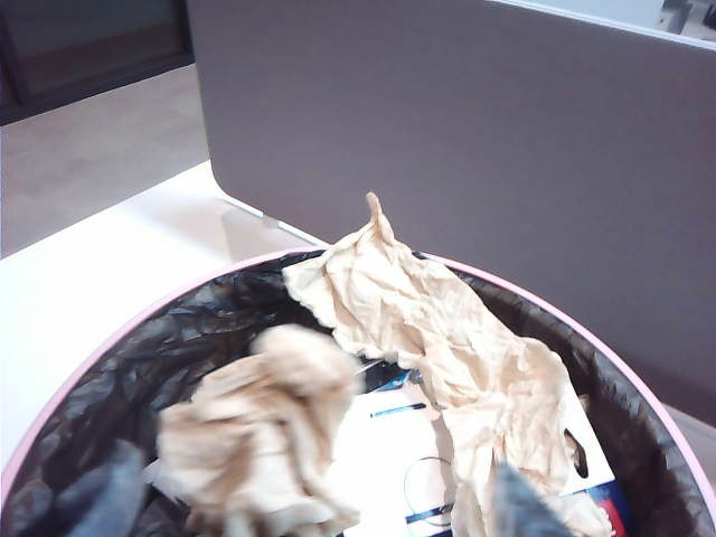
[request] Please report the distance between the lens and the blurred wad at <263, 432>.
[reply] 15.6 centimeters
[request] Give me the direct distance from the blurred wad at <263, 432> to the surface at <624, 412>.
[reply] 14.8 centimeters
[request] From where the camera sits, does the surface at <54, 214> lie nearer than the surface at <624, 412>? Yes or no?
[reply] No
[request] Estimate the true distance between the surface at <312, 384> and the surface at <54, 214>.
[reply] 205.1 centimeters
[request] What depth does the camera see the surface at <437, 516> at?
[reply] 18.3 centimeters
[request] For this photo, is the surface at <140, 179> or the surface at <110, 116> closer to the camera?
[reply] The surface at <140, 179>
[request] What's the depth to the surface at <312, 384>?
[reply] 16.0 centimeters
